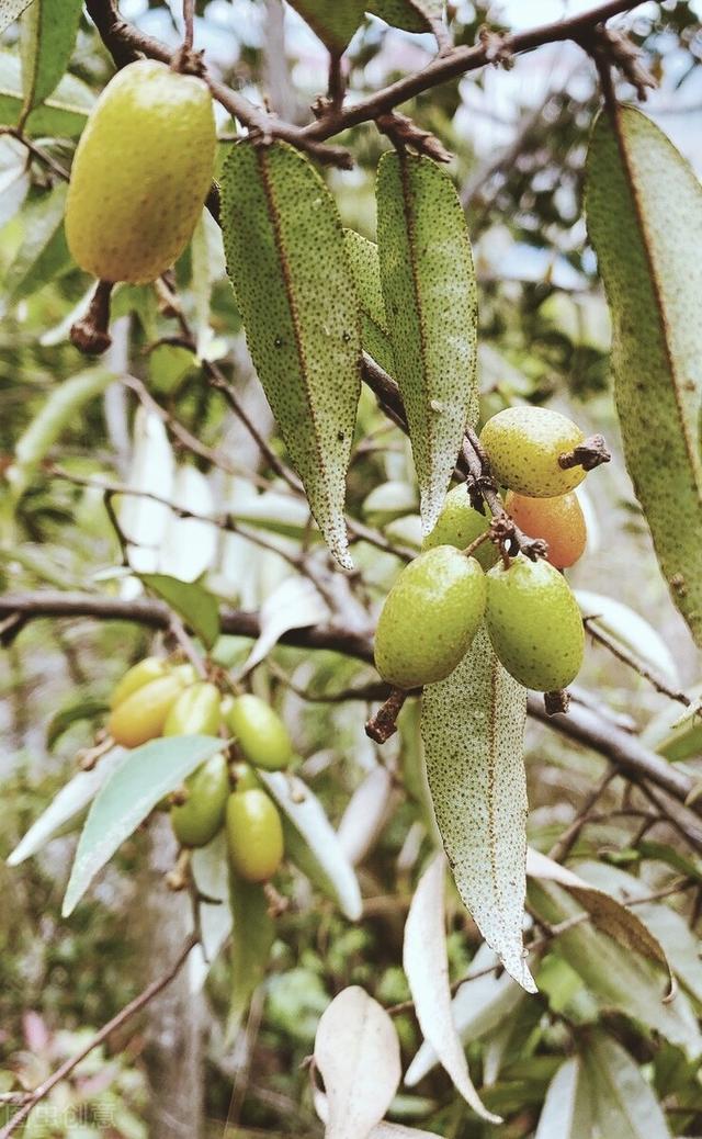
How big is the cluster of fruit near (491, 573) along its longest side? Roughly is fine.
4cm

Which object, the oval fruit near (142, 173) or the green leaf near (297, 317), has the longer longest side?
the green leaf

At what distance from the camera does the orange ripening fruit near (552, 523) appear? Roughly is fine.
18cm

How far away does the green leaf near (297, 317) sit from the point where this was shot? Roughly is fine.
15cm

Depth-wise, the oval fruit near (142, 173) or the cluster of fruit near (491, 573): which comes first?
the oval fruit

